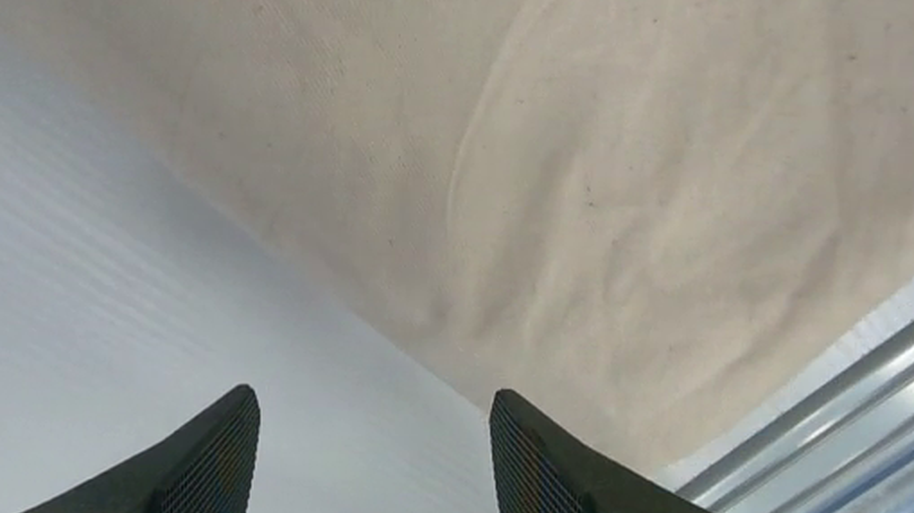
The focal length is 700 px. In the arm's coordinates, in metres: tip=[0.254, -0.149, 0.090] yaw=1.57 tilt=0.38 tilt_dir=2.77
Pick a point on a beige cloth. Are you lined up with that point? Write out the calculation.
Beige cloth: pixel (444, 29)
Where the gripper would land: (340, 255)
Gap right in the image ~ 0.029 m
Gap up in the image ~ 0.066 m
Image right, in the arm's axes = (cos(yaw), sin(yaw)) = (cos(1.57), sin(1.57)) = (0.001, 1.000)
Image up, in the arm's axes = (-sin(yaw), cos(yaw)) = (-1.000, 0.001)
Move = gap right * image right + gap up * image up = 0.029 * (0.001, 1.000) + 0.066 * (-1.000, 0.001) = (-0.066, 0.029) m
New position = tip + move = (0.254, -0.149) + (-0.066, 0.029) = (0.188, -0.120) m
Length of the move = sqrt((-0.066)**2 + 0.029**2) = 0.072 m
Lined up (within 0.02 m)? 0.072 >= 0.02, so no
